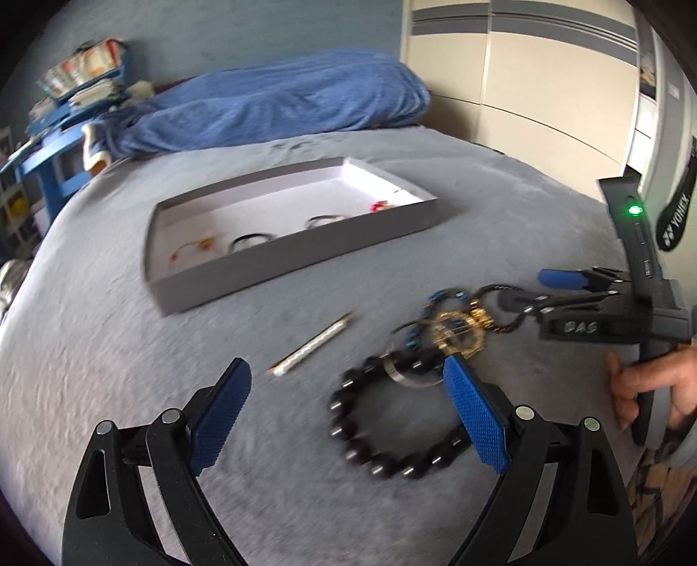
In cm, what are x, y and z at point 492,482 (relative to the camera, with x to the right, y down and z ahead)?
(7.5, 10.1, 9.7)

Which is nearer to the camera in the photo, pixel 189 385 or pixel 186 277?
pixel 189 385

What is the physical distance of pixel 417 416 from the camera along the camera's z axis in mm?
133

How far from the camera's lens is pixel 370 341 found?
0.17m

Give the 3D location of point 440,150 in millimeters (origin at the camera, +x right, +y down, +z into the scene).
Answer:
(264, -394, 666)

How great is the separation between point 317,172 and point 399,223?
0.617 ft

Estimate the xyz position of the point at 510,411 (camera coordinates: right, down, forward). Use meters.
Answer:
(0.052, 0.040, 0.068)

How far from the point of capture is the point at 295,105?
805 mm

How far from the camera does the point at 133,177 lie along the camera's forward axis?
1.680 feet

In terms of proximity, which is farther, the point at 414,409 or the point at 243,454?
the point at 414,409

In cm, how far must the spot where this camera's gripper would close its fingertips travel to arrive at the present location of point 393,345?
5.0

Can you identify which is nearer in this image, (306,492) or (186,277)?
(306,492)

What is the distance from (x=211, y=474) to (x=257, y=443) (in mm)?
32

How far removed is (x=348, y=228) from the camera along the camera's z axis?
0.747 ft

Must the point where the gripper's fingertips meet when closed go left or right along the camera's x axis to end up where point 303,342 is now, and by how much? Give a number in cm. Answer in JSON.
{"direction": "left", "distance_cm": 2.9}

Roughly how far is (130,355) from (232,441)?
112 millimetres

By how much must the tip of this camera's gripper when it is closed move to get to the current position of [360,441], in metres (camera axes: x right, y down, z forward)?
(0.006, 0.040, -0.016)

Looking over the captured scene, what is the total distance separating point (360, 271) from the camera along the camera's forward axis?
22.8cm

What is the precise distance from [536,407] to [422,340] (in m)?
0.09

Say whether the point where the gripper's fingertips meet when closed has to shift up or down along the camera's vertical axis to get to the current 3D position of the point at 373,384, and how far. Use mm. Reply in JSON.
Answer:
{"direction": "down", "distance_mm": 21}

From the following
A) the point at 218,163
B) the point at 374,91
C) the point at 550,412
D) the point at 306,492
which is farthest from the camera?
the point at 374,91

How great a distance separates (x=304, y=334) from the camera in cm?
17.6

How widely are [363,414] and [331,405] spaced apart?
0.02 m

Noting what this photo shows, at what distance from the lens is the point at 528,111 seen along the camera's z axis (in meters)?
0.90

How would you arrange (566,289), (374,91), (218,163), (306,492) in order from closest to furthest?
(306,492) < (566,289) < (218,163) < (374,91)

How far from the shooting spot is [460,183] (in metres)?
0.43

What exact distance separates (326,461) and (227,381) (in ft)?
0.22
